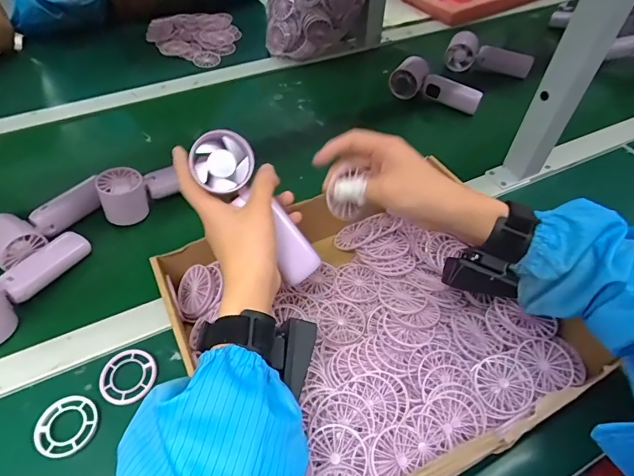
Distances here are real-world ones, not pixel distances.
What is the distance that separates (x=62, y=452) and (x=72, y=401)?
44mm

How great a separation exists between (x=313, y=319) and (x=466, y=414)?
0.170 m

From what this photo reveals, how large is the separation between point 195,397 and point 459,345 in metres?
0.265

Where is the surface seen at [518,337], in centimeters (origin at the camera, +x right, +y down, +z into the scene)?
(19.6, 9.7, 41.3)

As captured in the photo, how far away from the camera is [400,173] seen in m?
0.369

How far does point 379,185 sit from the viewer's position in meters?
0.378

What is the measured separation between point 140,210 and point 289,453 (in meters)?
0.400

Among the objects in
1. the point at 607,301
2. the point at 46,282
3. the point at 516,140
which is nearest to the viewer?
the point at 607,301

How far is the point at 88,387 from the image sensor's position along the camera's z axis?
0.415 meters

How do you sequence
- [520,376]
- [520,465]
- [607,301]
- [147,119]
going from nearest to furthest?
1. [607,301]
2. [520,376]
3. [520,465]
4. [147,119]

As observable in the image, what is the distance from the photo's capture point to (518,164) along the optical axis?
61.6 cm

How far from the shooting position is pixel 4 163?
39.81 inches

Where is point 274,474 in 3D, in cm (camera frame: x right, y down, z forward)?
(-2.5, 14.2, 25.5)

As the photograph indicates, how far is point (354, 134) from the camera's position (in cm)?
38.4

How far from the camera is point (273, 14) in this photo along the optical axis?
796mm

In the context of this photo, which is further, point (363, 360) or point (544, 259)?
point (363, 360)

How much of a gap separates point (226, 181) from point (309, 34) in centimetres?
53.7

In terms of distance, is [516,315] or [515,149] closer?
[516,315]

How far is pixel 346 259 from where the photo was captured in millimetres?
519

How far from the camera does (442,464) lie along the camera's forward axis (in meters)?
0.319

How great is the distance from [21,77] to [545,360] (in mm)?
1033

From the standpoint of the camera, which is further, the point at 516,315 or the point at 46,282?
the point at 46,282

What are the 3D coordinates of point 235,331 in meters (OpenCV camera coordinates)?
(-0.059, 0.068, 0.309)
